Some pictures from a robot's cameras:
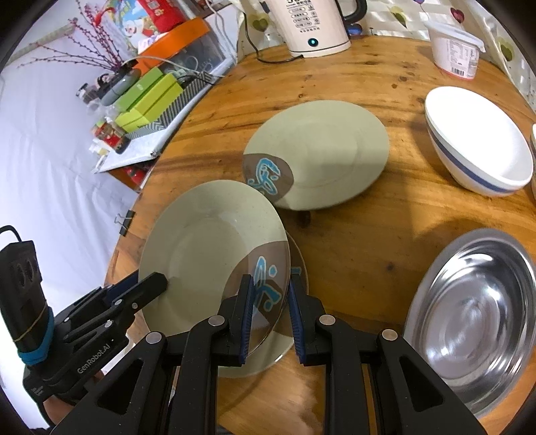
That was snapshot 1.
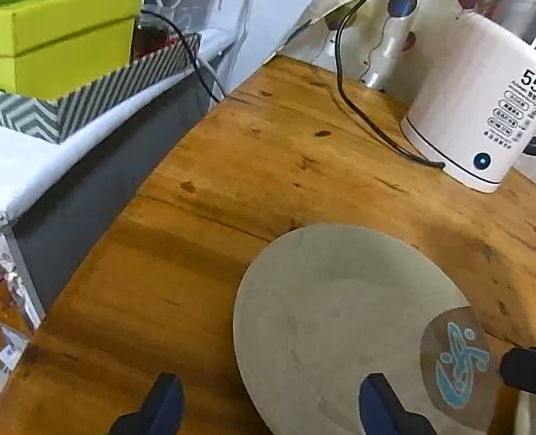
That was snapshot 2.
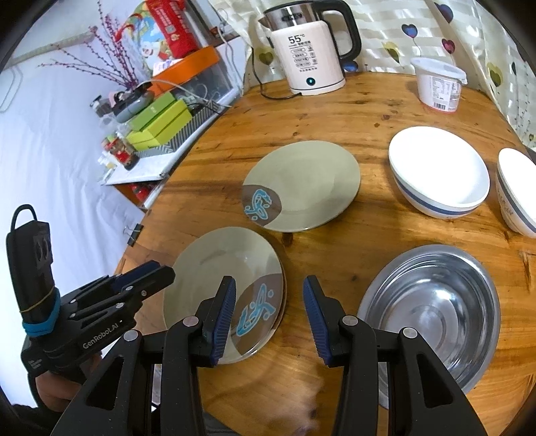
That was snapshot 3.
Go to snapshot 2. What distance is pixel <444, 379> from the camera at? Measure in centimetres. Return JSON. {"answer_cm": 16.1}
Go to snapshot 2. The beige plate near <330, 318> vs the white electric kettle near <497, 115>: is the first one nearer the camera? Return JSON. {"answer": true}
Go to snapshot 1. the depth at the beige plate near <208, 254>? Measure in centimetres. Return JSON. {"answer_cm": 16.4}
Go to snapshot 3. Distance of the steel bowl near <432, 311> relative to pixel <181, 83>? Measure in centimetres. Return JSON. {"answer_cm": 79.2}
